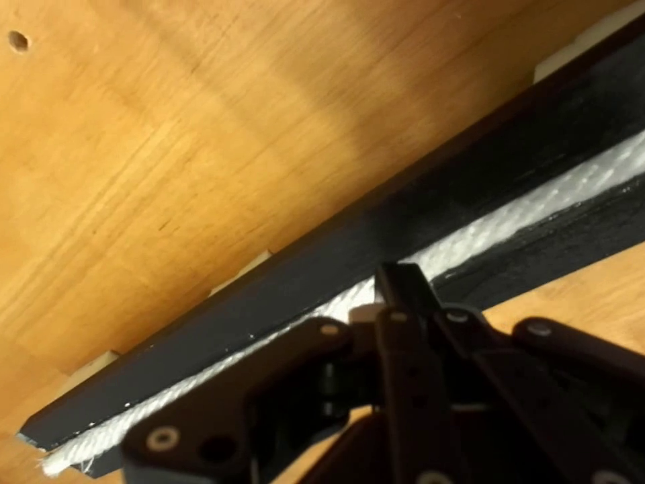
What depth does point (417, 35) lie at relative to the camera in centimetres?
19.9

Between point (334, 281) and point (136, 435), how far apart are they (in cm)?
13.1

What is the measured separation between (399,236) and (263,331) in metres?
0.09

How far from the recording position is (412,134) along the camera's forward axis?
22.4cm

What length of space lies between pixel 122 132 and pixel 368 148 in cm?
12.5

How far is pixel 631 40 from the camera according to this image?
138 millimetres

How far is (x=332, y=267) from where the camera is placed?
8.08 inches

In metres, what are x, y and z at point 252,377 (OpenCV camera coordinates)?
(-0.015, 0.028, 0.101)

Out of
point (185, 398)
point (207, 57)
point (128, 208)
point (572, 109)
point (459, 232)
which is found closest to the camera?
point (185, 398)

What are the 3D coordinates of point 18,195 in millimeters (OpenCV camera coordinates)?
(-179, -27, 287)

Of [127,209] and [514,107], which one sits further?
[127,209]

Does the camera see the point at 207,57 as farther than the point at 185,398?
Yes

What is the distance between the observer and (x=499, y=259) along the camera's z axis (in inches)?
7.35

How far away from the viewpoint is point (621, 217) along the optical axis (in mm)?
166

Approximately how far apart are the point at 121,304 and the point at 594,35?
0.989 ft

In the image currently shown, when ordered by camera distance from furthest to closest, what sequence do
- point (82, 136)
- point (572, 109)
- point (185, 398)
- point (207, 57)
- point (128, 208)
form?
1. point (128, 208)
2. point (82, 136)
3. point (207, 57)
4. point (572, 109)
5. point (185, 398)

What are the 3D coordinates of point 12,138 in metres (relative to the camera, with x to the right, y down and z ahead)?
(-0.167, -0.056, 0.263)

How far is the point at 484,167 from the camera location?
16.6 cm

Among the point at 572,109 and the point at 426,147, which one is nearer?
the point at 572,109

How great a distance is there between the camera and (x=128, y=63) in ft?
0.74

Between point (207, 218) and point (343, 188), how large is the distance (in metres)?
0.08

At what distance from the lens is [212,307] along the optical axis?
235 mm

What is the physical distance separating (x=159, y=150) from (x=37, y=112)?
65mm
